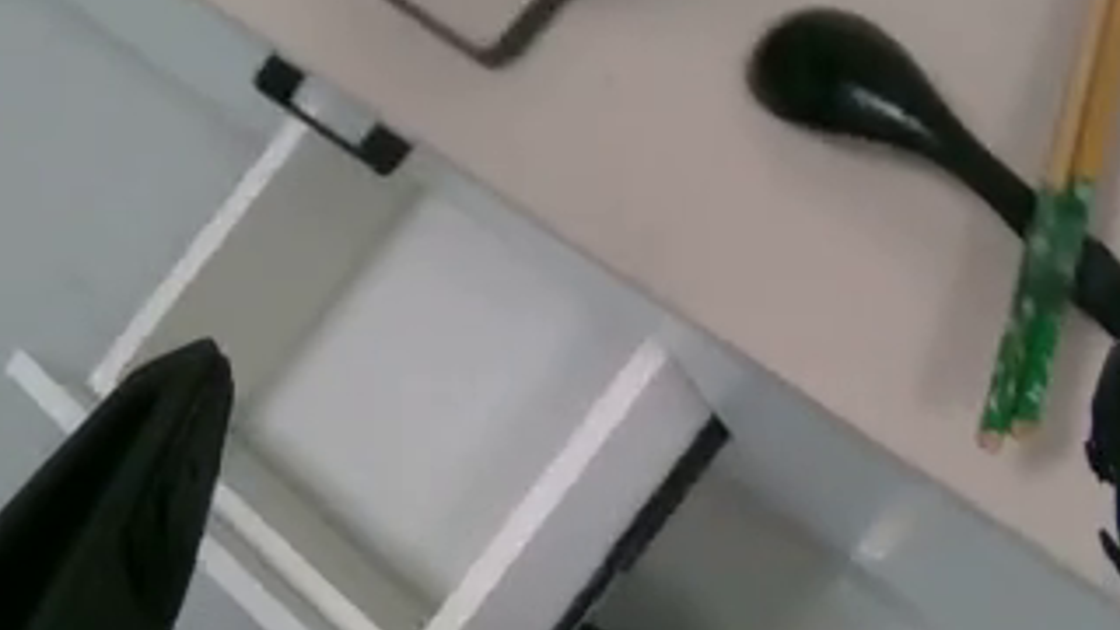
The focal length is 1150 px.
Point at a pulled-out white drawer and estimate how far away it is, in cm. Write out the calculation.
Location: (470, 407)
Opposite edges: (211, 222), (580, 590)
Span in the image = √((580 - 211)² + (590 - 222)²) = 521 px
Real span ≈ 31.9 cm
Distance from the camera = focal length · real span / span in the image = 1150 · 31.9 / 521 = 70.4 cm
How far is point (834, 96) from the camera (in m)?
0.317
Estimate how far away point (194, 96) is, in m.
1.348
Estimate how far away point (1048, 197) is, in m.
0.295
